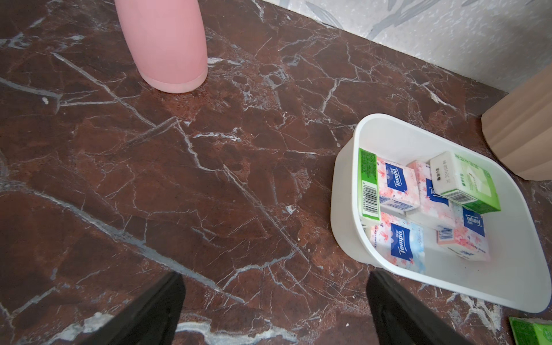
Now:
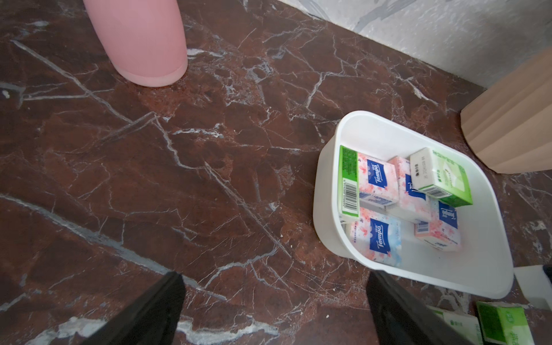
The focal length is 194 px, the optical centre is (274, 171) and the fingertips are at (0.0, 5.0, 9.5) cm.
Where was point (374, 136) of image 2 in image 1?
[393, 139]
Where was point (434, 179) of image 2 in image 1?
[458, 183]
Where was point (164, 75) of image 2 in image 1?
[186, 82]
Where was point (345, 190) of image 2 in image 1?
[365, 193]
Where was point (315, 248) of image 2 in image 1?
[333, 253]
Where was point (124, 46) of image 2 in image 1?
[151, 55]
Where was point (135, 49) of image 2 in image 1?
[161, 57]
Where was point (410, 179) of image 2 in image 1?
[432, 184]
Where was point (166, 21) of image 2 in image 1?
[191, 31]
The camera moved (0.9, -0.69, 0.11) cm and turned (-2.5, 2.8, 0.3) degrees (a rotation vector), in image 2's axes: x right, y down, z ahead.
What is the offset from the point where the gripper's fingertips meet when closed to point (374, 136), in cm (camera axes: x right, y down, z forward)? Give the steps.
Same point in image 1: (393, 139)
Lens distortion: small
Corrected for the turn = (393, 139) rotated by (2.5, -2.8, -0.3) degrees = (381, 131)
Shift in x = 381 - 374 = 7 px, too small to triangulate
Depth ≈ 26.0 cm
Right of the camera ≈ 13.4 cm
Down from the camera ≈ -4.3 cm
Offset = (right, down, depth) - fingertips = (13.4, -4.3, 26.0) - (0.0, 5.0, 9.5) = (13.4, -9.3, 16.5) cm
If I closed now, would that point be between the fingertips? no
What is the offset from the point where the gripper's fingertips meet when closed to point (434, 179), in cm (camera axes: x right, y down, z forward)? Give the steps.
Same point in image 1: (458, 183)
Lens distortion: small
Corrected for the turn = (458, 183) rotated by (2.5, -2.8, -0.3) degrees = (441, 173)
Shift in x = 441 - 434 = 7 px, too small to triangulate
Depth ≈ 23.7 cm
Right of the camera = (x - centre x) · depth / focal length = (434 - 274) · 23.7 / 194 = 19.5 cm
Down from the camera = (y - centre y) · depth / focal length = (179 - 171) · 23.7 / 194 = 1.0 cm
Offset = (right, down, depth) - fingertips = (19.5, 1.0, 23.7) - (0.0, 5.0, 9.5) = (19.5, -4.0, 14.2) cm
If I closed now, would that point be between the fingertips? no
